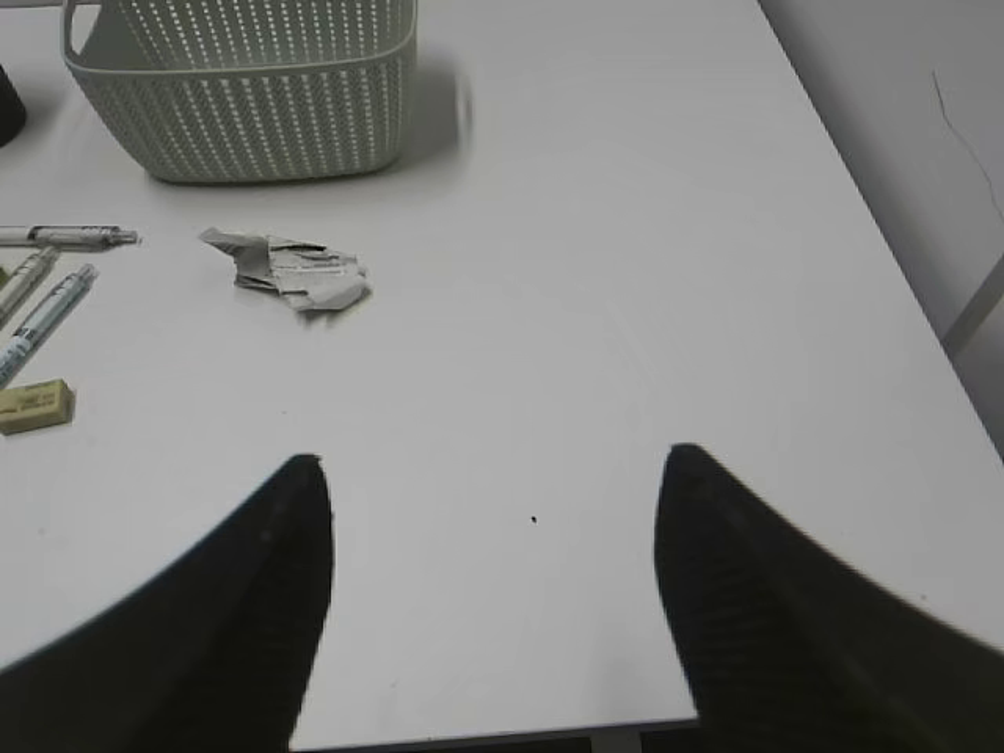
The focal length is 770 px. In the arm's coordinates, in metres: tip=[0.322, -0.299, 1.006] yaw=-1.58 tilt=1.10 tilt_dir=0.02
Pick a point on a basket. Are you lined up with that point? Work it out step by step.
Basket: pixel (214, 90)
Where the gripper would land if lowered straight down: below the picture
Gap right in the picture ≈ -0.163 m
Gap up in the picture ≈ 0.335 m
Picture right, in the arm's axes = (cos(yaw), sin(yaw)) = (cos(-1.58), sin(-1.58)) = (-0.009, -1.000)
Picture up, in the arm's axes = (-sin(yaw), cos(yaw)) = (1.000, -0.009)
Move = gap right × picture right + gap up × picture up = -0.163 × (-0.009, -1.000) + 0.335 × (1.000, -0.009) = (0.336, 0.160) m
New position = tip + move = (0.322, -0.299) + (0.336, 0.160) = (0.658, -0.139) m
Length of the move = √(0.336² + 0.160²) = 0.372 m
Lined up (within 0.02 m)? 0.372 ≥ 0.02, so no
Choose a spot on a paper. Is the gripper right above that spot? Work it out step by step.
Paper: pixel (316, 278)
Where the gripper would land if lowered straight down: below the picture
Gap right in the picture ≈ -0.109 m
Gap up in the picture ≈ 0.249 m
Picture right, in the arm's axes = (cos(yaw), sin(yaw)) = (cos(-1.58), sin(-1.58)) = (-0.009, -1.000)
Picture up, in the arm's axes = (-sin(yaw), cos(yaw)) = (1.000, -0.009)
Move = gap right × picture right + gap up × picture up = -0.109 × (-0.009, -1.000) + 0.249 × (1.000, -0.009) = (0.250, 0.107) m
New position = tip + move = (0.322, -0.299) + (0.250, 0.107) = (0.572, -0.192) m
Length of the move = √(0.250² + 0.107²) = 0.272 m
Lined up (within 0.02 m)? 0.272 ≥ 0.02, so no
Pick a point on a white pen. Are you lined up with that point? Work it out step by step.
White pen: pixel (33, 270)
Where the gripper would land if lowered straight down: below the picture
Gap right in the picture ≈ -0.276 m
Gap up in the picture ≈ 0.265 m
Picture right, in the arm's axes = (cos(yaw), sin(yaw)) = (cos(-1.58), sin(-1.58)) = (-0.009, -1.000)
Picture up, in the arm's axes = (-sin(yaw), cos(yaw)) = (1.000, -0.009)
Move = gap right × picture right + gap up × picture up = -0.276 × (-0.009, -1.000) + 0.265 × (1.000, -0.009) = (0.267, 0.274) m
New position = tip + move = (0.322, -0.299) + (0.267, 0.274) = (0.589, -0.025) m
Length of the move = √(0.267² + 0.274²) = 0.383 m
Lined up (within 0.02 m)? 0.383 ≥ 0.02, so no
